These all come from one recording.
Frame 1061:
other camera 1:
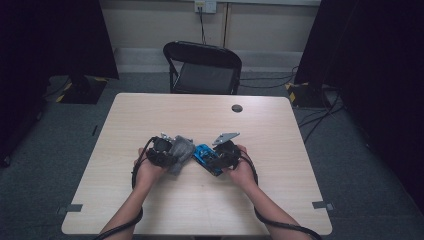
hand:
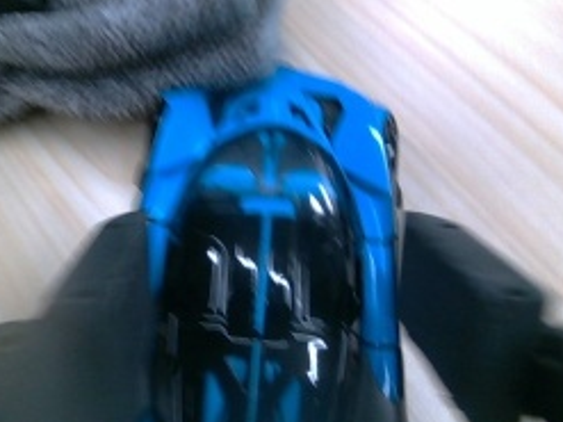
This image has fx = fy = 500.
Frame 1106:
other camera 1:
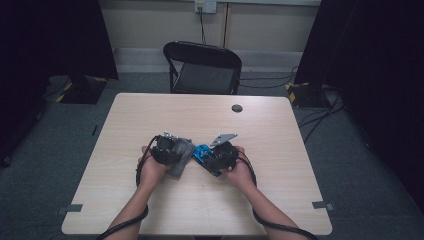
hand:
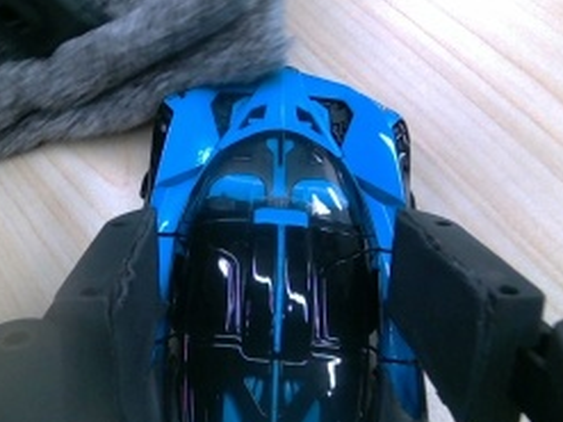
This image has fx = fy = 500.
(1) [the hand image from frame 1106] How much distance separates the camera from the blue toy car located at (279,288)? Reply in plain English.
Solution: The blue toy car located at (279,288) sits 0.096 metres from the camera.
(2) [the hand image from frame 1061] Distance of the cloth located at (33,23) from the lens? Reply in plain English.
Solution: The z-distance from the camera to the cloth located at (33,23) is 0.133 metres.
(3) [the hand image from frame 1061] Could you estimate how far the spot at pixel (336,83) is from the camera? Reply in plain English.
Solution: The range from the camera to the spot at pixel (336,83) is 0.149 metres.
